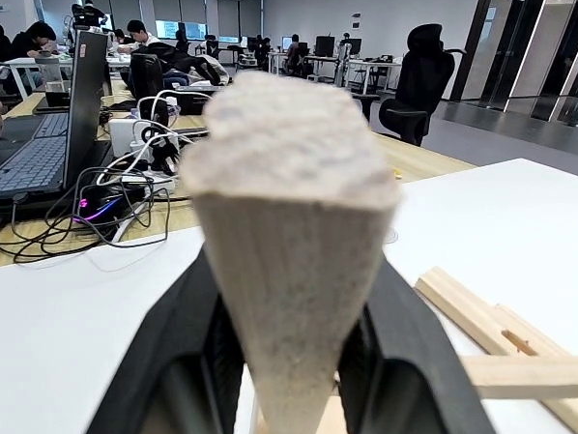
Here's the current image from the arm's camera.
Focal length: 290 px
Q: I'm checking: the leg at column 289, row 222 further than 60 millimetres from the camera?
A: No.
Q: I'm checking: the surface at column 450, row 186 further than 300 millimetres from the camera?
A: Yes.
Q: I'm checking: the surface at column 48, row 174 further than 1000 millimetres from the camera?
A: No.
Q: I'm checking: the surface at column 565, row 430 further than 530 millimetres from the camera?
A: No.
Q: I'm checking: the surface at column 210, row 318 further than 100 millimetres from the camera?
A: No.
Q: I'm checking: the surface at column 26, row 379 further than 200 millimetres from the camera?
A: Yes.
